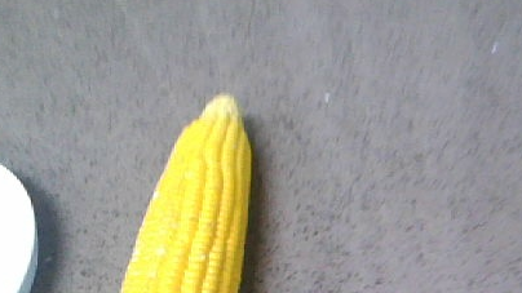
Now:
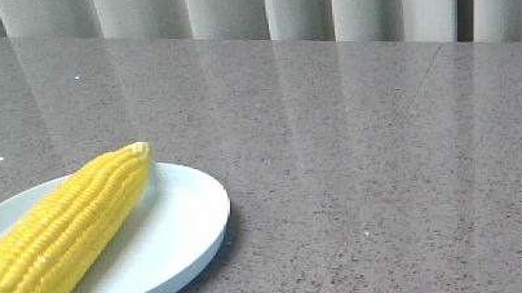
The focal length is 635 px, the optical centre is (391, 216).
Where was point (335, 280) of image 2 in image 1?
out of view
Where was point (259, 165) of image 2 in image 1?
[69, 119]
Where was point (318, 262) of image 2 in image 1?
hidden
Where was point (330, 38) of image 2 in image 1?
out of view
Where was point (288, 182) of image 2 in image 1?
[112, 146]
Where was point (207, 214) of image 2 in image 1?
[9, 224]
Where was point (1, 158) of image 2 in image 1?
out of view
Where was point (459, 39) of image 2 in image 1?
out of view
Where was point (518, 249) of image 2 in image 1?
[407, 225]
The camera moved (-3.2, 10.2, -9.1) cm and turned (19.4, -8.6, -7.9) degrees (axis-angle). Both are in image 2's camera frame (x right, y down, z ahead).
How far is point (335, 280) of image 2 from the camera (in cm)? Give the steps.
In image 1: out of view, so can't triangulate
Estimated depth ≈ 39.6 cm
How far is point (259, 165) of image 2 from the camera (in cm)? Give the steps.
In image 1: (69, 119)
Lens distortion: small
Without the rotation = (69, 119) rotated by (-19.4, 8.6, 7.9) degrees = (183, 301)
Disparity in y = 301 - 165 = 136 px
Pixels from centre = 301 - 216 = 85 px
Depth = (focal length * move down - pixels from centre * move ahead) / disparity = (635 * 10.2 - 85 * (-9.1)) / 136 = (6477 - (-773.5)) / 136 = 7250.5 / 136 = 53.3 cm
